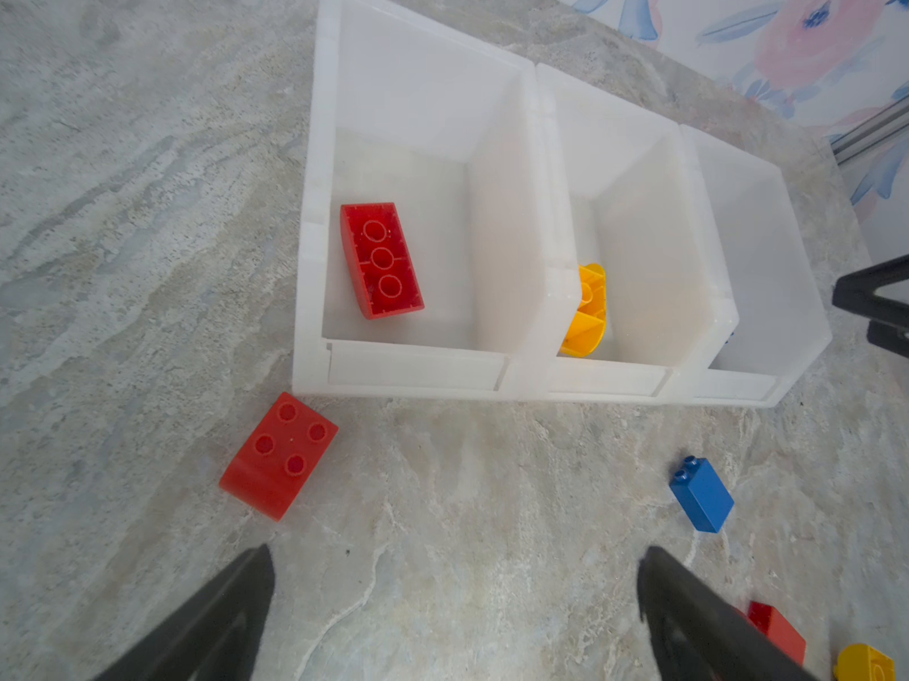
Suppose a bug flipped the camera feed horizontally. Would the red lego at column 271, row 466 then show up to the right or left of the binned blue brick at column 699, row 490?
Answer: right
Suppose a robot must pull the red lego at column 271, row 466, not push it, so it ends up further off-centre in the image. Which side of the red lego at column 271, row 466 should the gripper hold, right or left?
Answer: left
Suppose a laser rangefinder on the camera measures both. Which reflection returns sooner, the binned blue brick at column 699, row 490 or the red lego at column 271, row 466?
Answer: the red lego
